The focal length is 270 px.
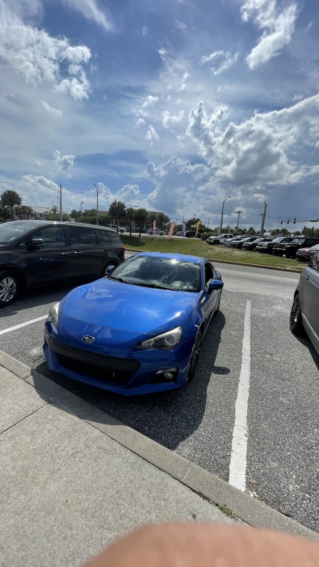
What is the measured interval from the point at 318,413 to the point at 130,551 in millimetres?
2179

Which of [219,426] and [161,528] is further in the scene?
[219,426]

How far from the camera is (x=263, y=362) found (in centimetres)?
368

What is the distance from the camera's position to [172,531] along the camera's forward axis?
150 centimetres

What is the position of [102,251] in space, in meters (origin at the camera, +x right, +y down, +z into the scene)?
(-1.51, -0.84, 7.04)

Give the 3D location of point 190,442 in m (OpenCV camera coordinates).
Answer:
(0.26, 1.32, 2.21)

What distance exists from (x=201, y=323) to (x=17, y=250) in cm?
389

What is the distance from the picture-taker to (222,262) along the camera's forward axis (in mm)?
16547

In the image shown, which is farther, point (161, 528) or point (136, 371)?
point (136, 371)

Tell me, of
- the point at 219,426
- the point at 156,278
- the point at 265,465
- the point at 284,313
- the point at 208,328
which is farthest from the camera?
the point at 284,313

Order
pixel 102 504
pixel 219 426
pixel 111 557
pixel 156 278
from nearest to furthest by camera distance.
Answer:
pixel 111 557, pixel 102 504, pixel 219 426, pixel 156 278

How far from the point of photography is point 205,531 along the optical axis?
1.51 metres

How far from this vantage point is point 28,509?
1.56 metres

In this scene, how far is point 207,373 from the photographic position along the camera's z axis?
3.26 metres

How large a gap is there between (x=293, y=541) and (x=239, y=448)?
0.70 m

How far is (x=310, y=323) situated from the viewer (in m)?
3.78

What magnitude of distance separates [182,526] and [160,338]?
1.31m

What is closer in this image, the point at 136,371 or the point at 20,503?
the point at 20,503

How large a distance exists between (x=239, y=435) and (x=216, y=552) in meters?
1.01

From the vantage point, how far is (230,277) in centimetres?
1077

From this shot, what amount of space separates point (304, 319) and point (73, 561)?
396 cm

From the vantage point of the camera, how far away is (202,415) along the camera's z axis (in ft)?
8.30

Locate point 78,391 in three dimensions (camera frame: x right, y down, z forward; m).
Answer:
(-0.82, 1.09, 2.71)
